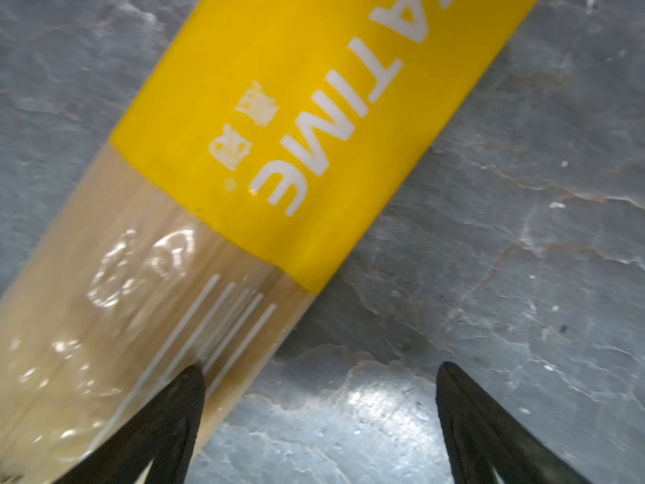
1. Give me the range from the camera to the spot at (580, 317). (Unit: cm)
10.4 centimetres.
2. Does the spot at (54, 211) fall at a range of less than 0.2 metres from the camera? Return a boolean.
True
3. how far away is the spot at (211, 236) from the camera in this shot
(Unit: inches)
3.1 inches.
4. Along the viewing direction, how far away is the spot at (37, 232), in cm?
10.6 centimetres.
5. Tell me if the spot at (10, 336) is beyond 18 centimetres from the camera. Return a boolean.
False
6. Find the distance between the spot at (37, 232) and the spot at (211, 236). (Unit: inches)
3.3 inches.
